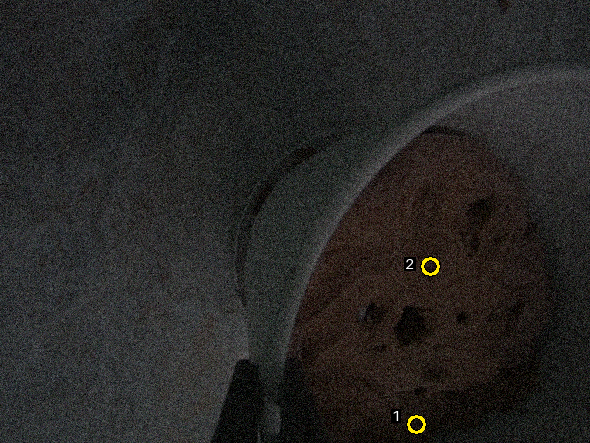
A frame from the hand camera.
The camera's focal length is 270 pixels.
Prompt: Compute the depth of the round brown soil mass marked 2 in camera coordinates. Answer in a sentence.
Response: Its depth is about 12.7 centimetres.

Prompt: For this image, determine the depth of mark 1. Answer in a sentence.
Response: The depth is 14.6 centimetres.

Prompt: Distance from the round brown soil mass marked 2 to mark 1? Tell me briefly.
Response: Roughly 8.1 centimetres.

